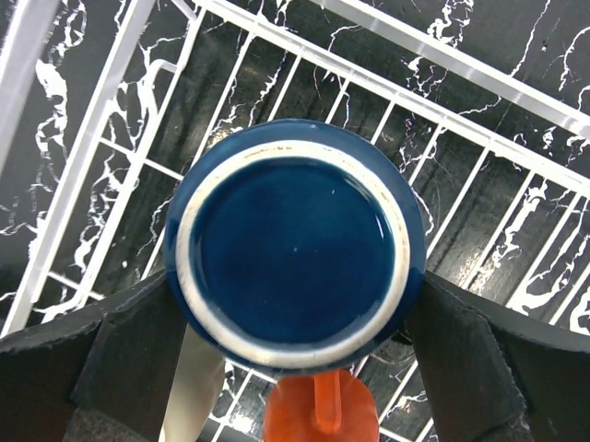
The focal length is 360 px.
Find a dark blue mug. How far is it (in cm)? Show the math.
Pixel: (296, 255)
Opposite edges: (168, 275), (420, 219)
Span in the image = sqrt((420 - 168)**2 + (275 - 219)**2) = 258 px
Actual span ~ 7.7 cm
Depth = focal length * actual span / span in the image = 360 * 7.7 / 258 = 10.7 cm
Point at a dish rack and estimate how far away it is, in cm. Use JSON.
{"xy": [566, 179], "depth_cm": 17.7}
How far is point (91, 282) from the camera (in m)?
0.252
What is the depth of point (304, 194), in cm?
10.6
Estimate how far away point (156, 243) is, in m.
0.245
